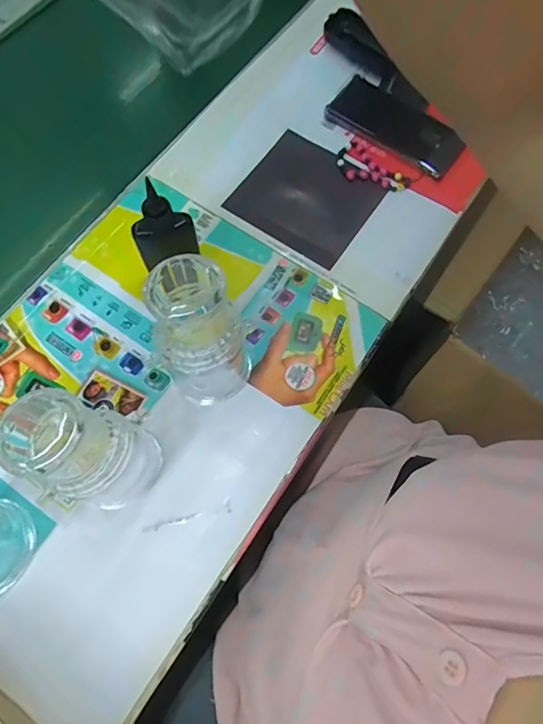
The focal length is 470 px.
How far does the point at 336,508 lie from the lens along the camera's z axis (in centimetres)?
45.6

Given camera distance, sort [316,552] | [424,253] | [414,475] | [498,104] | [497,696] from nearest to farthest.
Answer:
[497,696]
[498,104]
[414,475]
[316,552]
[424,253]

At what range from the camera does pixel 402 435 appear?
576 mm

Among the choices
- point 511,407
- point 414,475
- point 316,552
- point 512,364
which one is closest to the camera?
point 414,475

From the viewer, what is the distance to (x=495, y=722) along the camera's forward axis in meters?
0.208

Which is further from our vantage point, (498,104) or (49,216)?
(49,216)

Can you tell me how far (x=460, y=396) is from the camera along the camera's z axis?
2.086 feet

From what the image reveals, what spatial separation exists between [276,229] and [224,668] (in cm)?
46.5

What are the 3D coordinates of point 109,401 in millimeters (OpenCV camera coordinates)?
(-159, 39, 459)

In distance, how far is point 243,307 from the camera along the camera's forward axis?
0.498m

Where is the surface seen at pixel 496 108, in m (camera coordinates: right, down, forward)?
(0.120, -0.135, 0.249)

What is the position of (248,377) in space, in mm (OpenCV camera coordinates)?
(-23, 16, 468)

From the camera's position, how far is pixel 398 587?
27.0cm

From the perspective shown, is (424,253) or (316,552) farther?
(424,253)

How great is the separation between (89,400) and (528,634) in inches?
15.55

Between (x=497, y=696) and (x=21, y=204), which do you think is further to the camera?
(x=21, y=204)

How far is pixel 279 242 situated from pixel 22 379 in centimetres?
30.1

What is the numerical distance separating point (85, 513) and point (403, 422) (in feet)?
1.268

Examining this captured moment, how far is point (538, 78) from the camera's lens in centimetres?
21.0

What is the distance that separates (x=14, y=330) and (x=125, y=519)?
224 mm

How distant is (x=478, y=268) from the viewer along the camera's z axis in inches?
21.41

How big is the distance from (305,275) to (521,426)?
1.156 feet

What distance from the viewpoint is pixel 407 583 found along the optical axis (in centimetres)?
26.7
